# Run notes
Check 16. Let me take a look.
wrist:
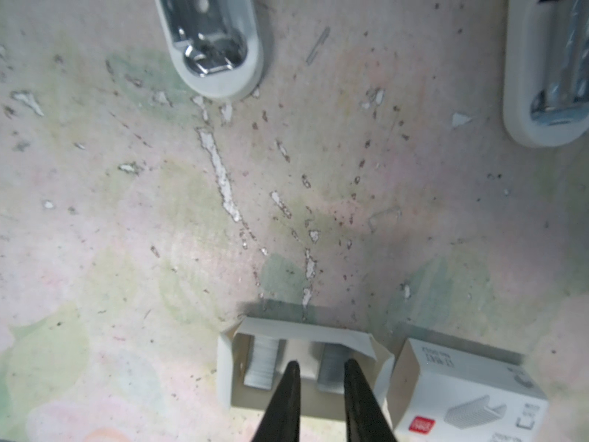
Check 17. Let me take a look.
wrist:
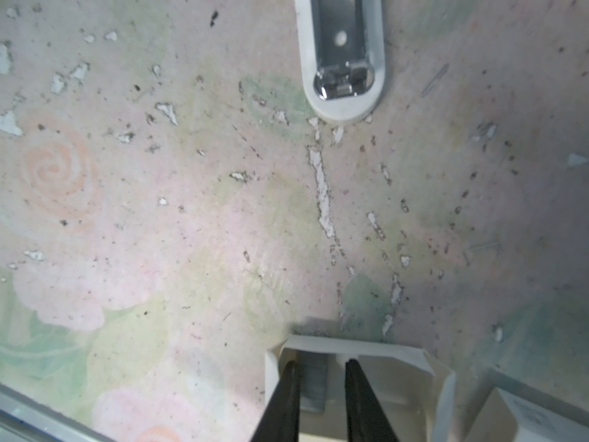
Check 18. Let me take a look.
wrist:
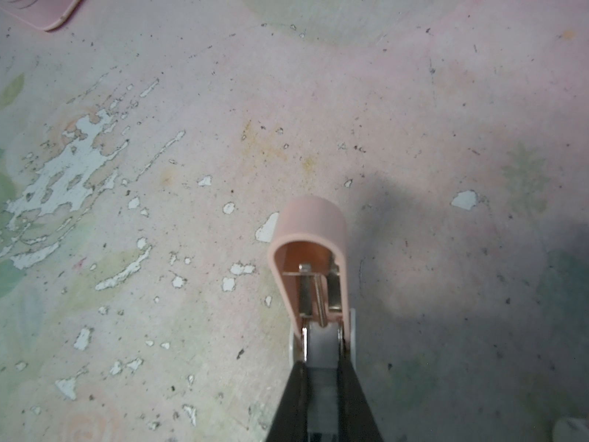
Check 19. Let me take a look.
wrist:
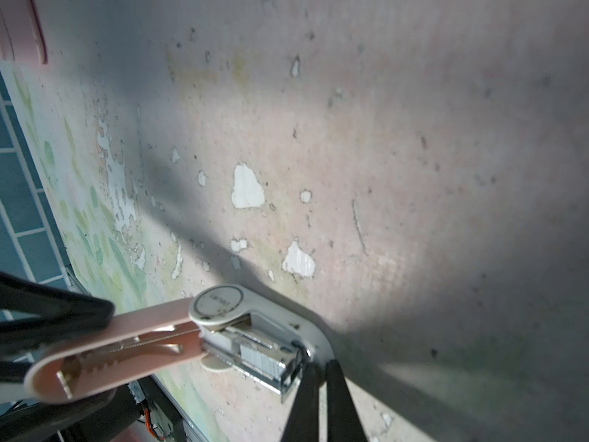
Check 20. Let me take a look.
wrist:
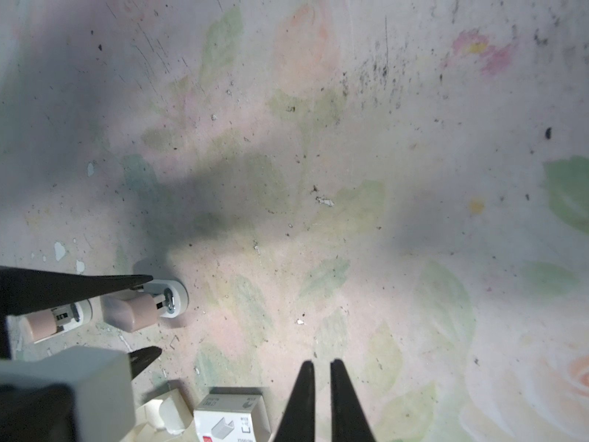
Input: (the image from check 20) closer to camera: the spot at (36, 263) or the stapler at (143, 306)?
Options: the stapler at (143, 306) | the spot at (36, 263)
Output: the stapler at (143, 306)
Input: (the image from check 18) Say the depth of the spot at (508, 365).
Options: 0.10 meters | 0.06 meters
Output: 0.10 meters
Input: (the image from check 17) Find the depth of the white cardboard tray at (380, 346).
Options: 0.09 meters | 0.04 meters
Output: 0.09 meters
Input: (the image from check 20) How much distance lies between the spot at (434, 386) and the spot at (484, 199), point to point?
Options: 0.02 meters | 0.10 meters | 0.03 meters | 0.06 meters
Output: 0.10 meters
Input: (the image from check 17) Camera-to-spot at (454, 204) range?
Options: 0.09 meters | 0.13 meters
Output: 0.09 meters
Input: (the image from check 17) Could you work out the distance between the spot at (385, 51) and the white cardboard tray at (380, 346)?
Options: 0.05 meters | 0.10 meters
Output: 0.10 meters
